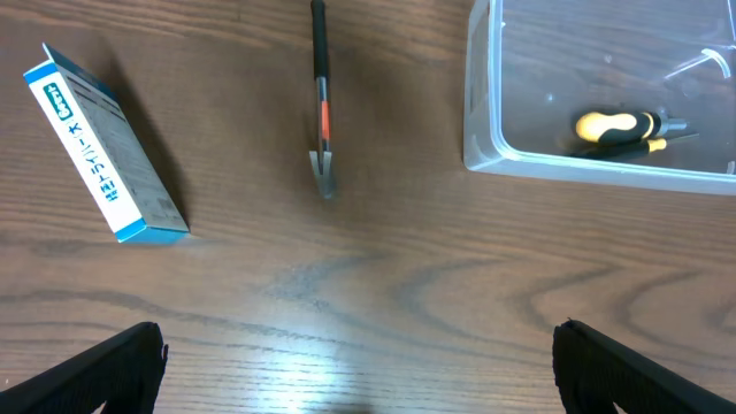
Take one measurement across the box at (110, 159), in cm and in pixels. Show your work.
Real span ≈ 15.6 cm
Opposite edges: (44, 44), (159, 243)
Span in the image = √((159 − 44)² + (243 − 44)²) = 230 px
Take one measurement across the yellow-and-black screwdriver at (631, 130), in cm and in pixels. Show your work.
Real span ≈ 2.9 cm
Opposite edges: (631, 112), (631, 143)
Span in the image = 143 − 112 = 31 px
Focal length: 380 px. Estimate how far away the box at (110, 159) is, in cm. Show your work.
Depth = focal length × real span / span in the image = 380 × 15.6 / 230 = 25.8 cm
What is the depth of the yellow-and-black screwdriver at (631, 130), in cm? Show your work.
Depth = focal length × real span / span in the image = 380 × 2.9 / 31 = 35.5 cm
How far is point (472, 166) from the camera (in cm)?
33.6
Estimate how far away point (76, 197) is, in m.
0.31
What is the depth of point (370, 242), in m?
0.33
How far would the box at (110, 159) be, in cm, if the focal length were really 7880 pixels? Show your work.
Depth = focal length × real span / span in the image = 7880 × 15.6 / 230 = 534.5 cm
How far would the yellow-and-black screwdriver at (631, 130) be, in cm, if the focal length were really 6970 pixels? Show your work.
Depth = focal length × real span / span in the image = 6970 × 2.9 / 31 = 652.0 cm
